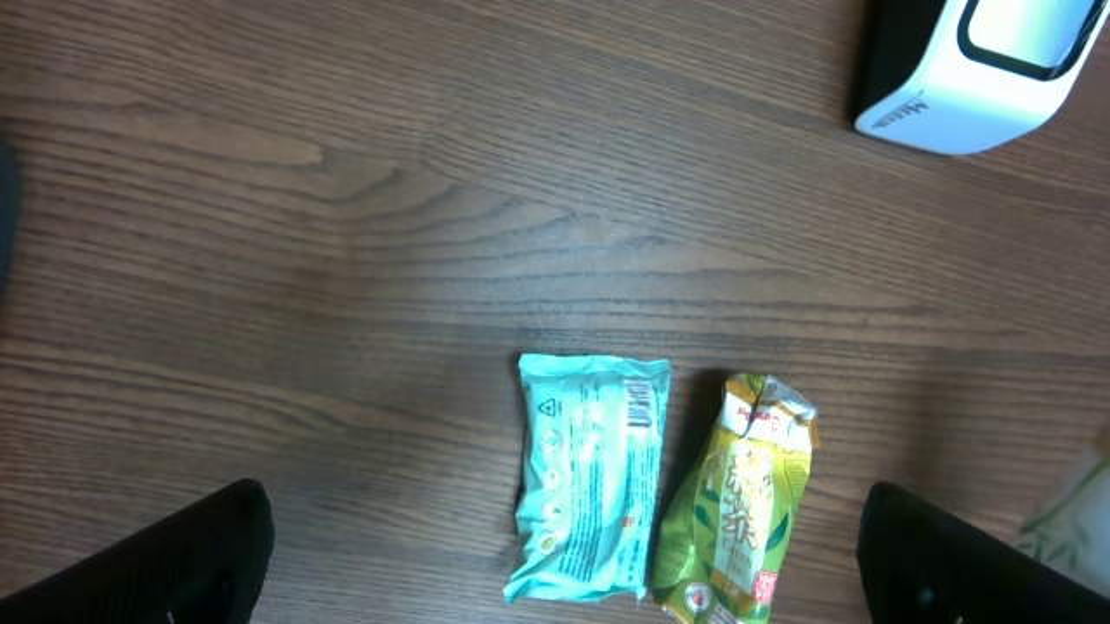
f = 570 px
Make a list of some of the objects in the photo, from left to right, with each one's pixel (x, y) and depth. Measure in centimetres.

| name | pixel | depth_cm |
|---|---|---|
| light blue plastic packet | [585, 512] | 28.6 |
| green drink pouch | [724, 536] | 28.3 |
| white and black device | [956, 77] | 28.0 |

